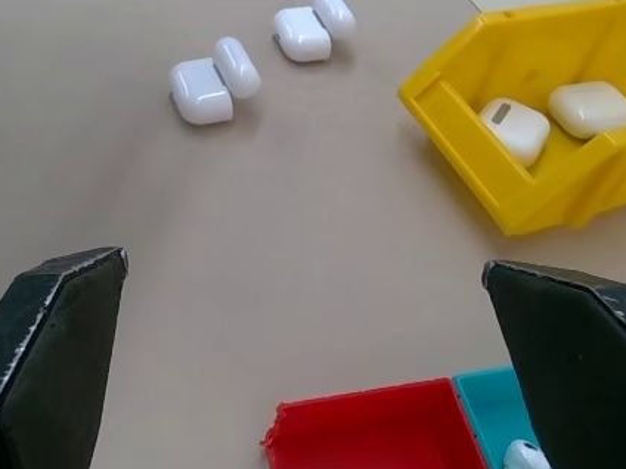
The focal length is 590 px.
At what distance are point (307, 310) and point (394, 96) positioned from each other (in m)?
0.178

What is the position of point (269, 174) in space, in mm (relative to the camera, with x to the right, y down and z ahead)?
(-24, -33, 324)

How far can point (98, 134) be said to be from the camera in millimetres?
324

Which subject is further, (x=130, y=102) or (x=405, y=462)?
(x=130, y=102)

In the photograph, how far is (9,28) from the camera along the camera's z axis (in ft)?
1.242

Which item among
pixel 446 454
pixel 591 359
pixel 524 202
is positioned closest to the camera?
pixel 591 359

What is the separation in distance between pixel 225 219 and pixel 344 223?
0.062 meters

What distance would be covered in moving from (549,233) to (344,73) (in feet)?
0.545

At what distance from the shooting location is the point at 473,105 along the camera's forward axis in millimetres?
367

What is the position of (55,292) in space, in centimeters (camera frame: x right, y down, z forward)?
(-3.2, 0.7, 7.0)

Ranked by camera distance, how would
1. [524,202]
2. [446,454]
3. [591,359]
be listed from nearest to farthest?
[591,359] < [446,454] < [524,202]

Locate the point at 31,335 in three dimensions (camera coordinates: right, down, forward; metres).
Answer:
(-0.031, 0.011, 0.062)

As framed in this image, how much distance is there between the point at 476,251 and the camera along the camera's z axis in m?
0.306

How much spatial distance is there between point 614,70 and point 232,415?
33.4cm

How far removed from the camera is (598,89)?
15.26 inches

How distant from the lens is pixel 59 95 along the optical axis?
0.341 m

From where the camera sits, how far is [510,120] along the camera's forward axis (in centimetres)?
35.1

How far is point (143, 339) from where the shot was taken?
9.67 inches

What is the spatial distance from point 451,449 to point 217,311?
11.2 cm

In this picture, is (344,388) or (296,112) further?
(296,112)

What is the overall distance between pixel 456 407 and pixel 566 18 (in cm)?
24.9

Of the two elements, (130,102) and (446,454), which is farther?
(130,102)

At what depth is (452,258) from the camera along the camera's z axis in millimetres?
301
